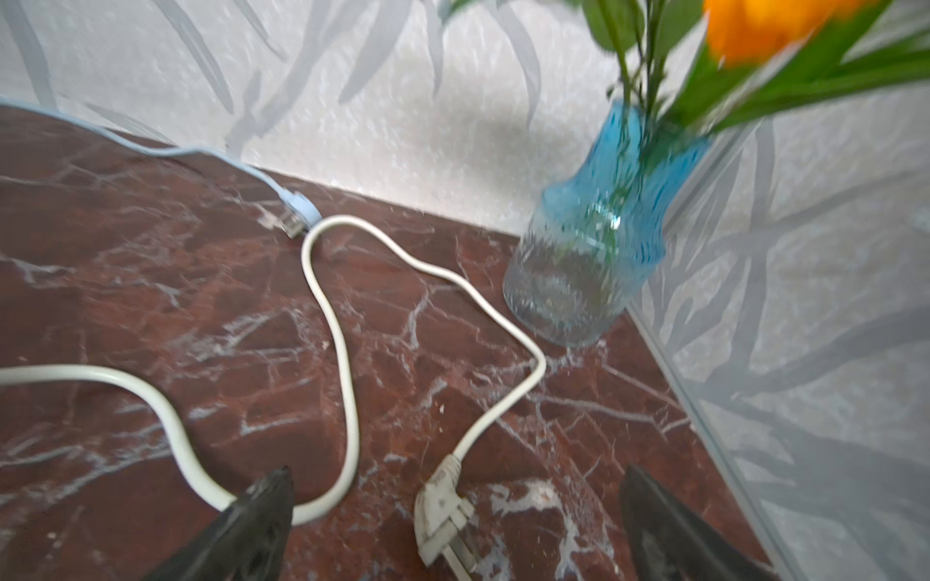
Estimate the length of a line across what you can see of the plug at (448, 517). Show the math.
Real size ≈ 3.0 cm
Edges: (414, 519), (470, 517)
Size in pixels = √((470 - 414)² + (519 - 517)²) = 56 px
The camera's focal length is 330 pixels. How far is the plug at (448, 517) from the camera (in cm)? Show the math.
Distance from the camera = focal length × real size / size in pixels = 330 × 3.0 / 56 = 17.7 cm
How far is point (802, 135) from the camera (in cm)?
35.4
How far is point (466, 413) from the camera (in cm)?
25.3
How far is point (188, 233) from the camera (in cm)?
30.2
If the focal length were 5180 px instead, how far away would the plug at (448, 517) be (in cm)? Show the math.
Distance from the camera = focal length × real size / size in pixels = 5180 × 3.0 / 56 = 277.5 cm
